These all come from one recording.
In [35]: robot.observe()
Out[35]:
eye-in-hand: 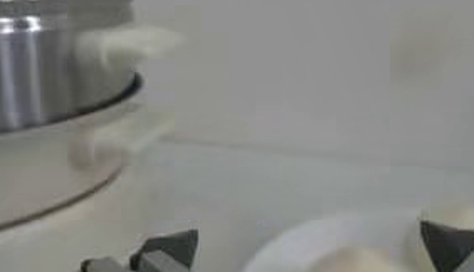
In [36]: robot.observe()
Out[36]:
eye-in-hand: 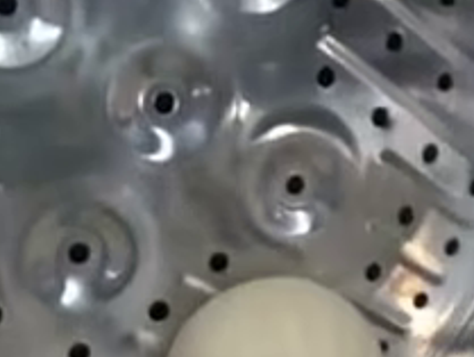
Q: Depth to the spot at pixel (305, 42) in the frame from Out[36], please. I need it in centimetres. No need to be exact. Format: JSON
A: {"value_cm": 24}
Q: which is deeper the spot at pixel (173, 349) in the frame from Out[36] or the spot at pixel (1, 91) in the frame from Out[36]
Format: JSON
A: {"value": "spot at pixel (173, 349) in the frame from Out[36]"}
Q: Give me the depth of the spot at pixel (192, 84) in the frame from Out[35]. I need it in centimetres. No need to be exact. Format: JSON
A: {"value_cm": 72}
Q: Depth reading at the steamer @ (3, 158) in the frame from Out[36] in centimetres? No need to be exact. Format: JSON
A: {"value_cm": 21}
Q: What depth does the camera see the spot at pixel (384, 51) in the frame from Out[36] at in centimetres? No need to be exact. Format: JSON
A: {"value_cm": 25}
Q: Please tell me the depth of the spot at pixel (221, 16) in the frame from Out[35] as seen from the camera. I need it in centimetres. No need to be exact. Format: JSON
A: {"value_cm": 70}
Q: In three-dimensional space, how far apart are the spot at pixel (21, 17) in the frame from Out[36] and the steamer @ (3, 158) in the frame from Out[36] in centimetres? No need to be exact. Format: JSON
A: {"value_cm": 4}
